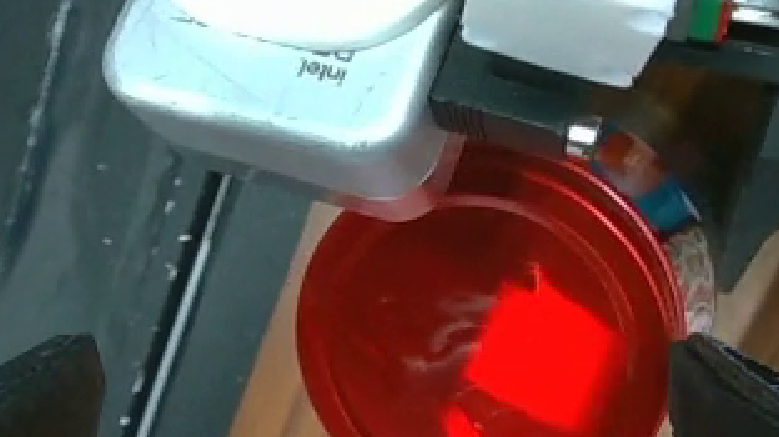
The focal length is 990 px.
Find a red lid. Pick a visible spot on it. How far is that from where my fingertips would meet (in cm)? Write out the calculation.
Where the fingertips would meet: at (377, 356), depth: about 14.9 cm
Red lid: at (485, 335), depth: about 15.7 cm
Ahead = object depth - fingertip depth = 15.7 - 14.9 = 0.8 cm
Right of the fingertips: about 1.7 cm
Down from the fingertips: about -0.2 cm
Distance = sqrt(ahead^2 + right^2 + down^2) = sqrt(0.8^2 + 1.7^2 + (-0.2)^2) = 1.9 cm
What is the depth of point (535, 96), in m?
0.107
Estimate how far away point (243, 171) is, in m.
0.130
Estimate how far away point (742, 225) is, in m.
0.207
